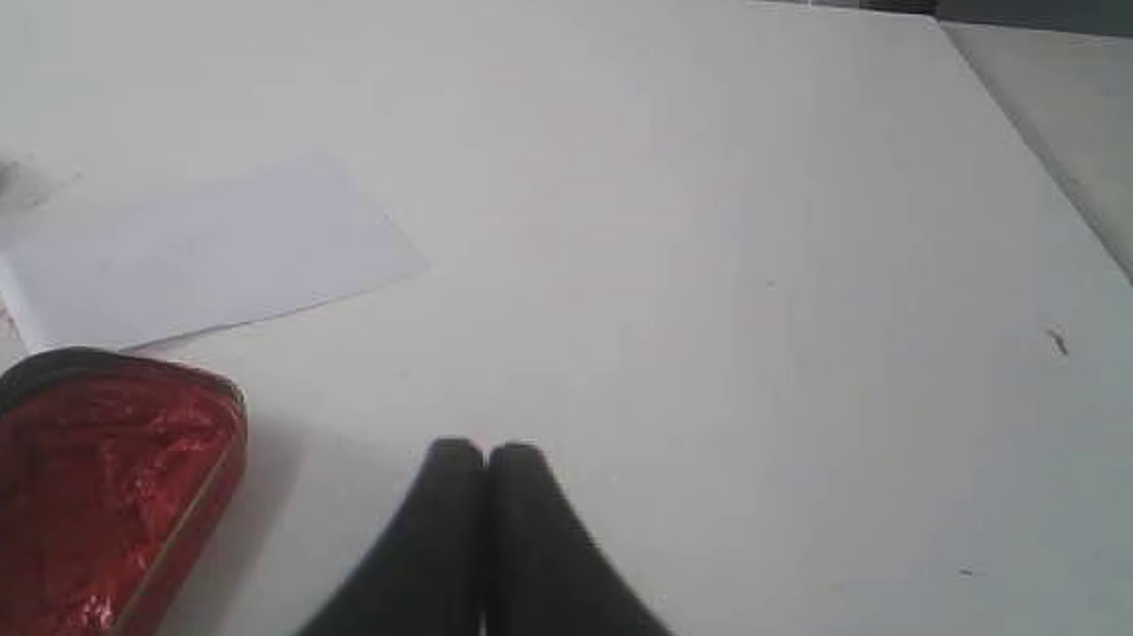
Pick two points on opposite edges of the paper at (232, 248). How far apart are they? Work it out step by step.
Real size ≈ 15.6 cm
Endpoints: (3, 293), (386, 219)
Size in the image = √((386 - 3)² + (293 - 219)²) = 390 px
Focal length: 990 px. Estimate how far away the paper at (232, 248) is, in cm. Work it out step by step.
Depth = focal length · real size / size in the image = 990 · 15.6 / 390 = 39.6 cm
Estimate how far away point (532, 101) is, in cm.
54.7
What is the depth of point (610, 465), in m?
0.33
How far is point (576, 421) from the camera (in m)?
0.35
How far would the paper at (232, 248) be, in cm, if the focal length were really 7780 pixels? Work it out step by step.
Depth = focal length · real size / size in the image = 7780 · 15.6 / 390 = 311.2 cm
